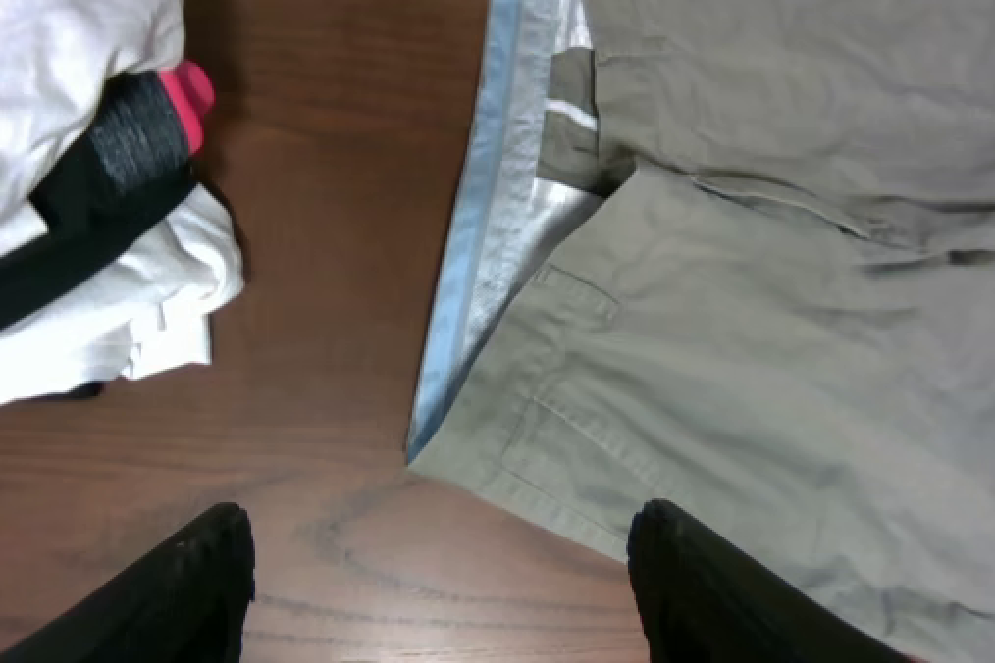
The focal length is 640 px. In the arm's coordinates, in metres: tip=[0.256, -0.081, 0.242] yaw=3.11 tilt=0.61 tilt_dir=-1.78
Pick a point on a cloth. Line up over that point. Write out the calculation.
Cloth: at (122, 328)
Spot straight below the gripper: (385, 437)
Offset right in the picture ≈ -0.127 m
Offset up in the picture ≈ 0.052 m
Picture right, in the arm's axes = (cos(yaw), sin(yaw)) = (cos(3.11), sin(3.11)) = (-1.000, 0.032)
Picture up, in the arm's axes = (-sin(yaw), cos(yaw)) = (-0.032, -1.000)
Move = offset right * picture right + offset up * picture up = -0.127 * (-1.000, 0.032) + 0.052 * (-0.032, -1.000) = (0.125, -0.056) m
Goal = tip + move = (0.256, -0.081) + (0.125, -0.056) = (0.381, -0.137) m
Length of the move = sqrt(0.125^2 + (-0.056)^2) = 0.137 m
Already lined up (within 0.02 m)? 0.137 >= 0.02, so no
